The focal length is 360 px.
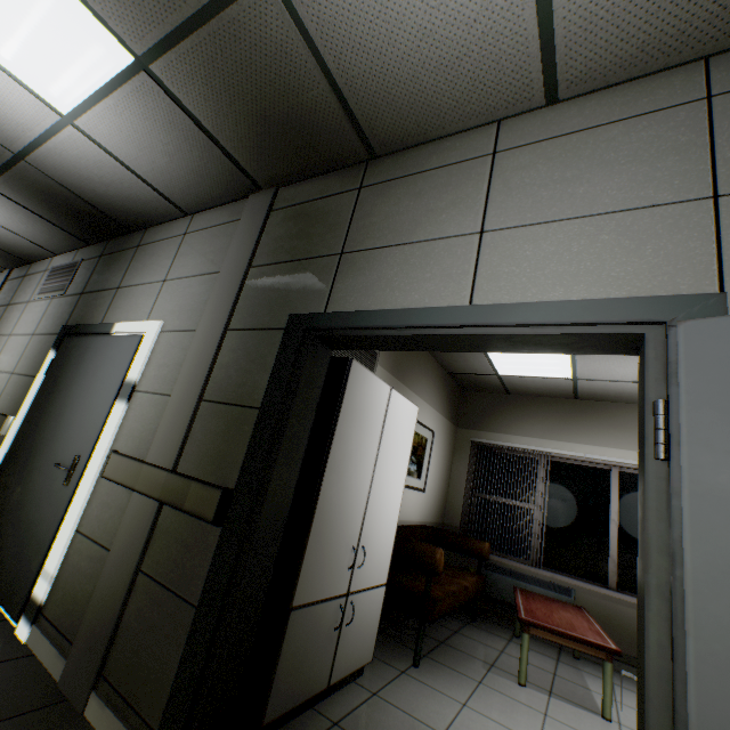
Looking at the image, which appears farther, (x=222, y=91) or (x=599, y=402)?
(x=599, y=402)

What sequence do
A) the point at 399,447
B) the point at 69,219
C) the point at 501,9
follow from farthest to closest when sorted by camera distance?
1. the point at 69,219
2. the point at 399,447
3. the point at 501,9

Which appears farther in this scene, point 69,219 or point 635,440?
point 635,440

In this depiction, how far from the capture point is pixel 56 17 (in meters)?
1.92

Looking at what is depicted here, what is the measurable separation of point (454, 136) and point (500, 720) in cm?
389

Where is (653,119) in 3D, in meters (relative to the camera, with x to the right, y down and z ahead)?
(1.19, -1.02, 1.51)

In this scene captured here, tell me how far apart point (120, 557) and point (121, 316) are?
83.8 inches

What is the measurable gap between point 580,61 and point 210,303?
8.01 feet

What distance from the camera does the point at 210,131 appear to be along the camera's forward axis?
7.88ft

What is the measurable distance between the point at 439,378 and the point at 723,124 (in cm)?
445

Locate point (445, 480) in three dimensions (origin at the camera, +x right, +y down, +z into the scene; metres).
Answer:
(1.34, 1.93, 6.08)

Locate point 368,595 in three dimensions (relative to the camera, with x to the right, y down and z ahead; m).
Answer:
(0.03, 1.72, 2.72)

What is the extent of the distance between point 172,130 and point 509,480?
19.3ft

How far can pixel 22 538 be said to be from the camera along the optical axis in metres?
2.68

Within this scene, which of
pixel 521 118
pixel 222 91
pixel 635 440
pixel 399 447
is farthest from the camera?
pixel 635 440

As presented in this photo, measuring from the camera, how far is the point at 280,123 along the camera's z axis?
2225 millimetres

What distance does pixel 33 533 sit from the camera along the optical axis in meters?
2.63

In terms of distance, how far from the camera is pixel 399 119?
2.02 m

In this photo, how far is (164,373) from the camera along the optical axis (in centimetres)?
261

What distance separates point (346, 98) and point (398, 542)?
11.4 ft

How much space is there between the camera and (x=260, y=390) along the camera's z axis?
206cm

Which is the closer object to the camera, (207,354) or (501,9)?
(501,9)

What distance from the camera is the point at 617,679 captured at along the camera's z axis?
389 centimetres
